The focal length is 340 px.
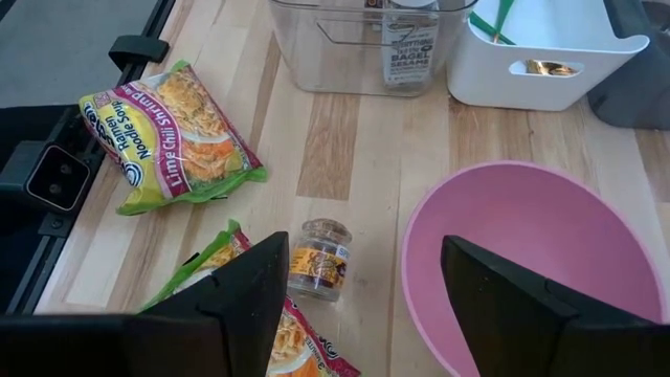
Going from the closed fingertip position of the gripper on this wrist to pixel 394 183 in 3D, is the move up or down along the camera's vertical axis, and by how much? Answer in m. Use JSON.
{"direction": "up", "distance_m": 0.024}

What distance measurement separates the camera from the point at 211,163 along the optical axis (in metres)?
0.279

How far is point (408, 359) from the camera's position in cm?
24.5

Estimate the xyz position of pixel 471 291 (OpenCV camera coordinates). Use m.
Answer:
(0.034, 0.026, 0.085)

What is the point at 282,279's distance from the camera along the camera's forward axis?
0.310ft

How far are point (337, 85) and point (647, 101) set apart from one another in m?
0.270

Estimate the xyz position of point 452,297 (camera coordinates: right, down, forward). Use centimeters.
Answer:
(3.3, 3.1, 9.6)

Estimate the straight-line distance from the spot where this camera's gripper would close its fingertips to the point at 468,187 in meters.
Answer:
0.154

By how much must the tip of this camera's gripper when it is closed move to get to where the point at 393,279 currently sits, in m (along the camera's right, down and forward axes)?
(0.035, 0.052, 0.160)

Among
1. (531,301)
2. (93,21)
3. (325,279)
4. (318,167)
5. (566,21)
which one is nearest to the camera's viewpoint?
(531,301)

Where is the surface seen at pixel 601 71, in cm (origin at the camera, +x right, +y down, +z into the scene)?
(21.7, -9.6, 27.4)

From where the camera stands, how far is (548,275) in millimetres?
251

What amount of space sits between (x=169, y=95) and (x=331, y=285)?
0.218 meters

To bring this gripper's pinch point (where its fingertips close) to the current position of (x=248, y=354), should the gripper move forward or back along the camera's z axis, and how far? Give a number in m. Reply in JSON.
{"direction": "back", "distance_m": 0.038}

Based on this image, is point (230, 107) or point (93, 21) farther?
point (93, 21)

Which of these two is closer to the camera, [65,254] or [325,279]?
[325,279]

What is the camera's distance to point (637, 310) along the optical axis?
0.652 ft

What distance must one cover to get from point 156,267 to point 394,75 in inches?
10.29

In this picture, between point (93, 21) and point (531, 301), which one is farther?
point (93, 21)

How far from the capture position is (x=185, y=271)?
237 mm

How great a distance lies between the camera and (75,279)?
0.885ft

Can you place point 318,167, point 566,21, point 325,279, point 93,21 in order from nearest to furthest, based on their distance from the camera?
point 325,279, point 318,167, point 566,21, point 93,21

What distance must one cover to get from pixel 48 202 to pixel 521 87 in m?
0.404

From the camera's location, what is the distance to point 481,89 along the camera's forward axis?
310 mm

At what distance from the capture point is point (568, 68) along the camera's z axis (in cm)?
32.5

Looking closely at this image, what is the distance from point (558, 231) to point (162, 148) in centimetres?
30.7

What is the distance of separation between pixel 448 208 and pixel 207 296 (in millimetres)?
207
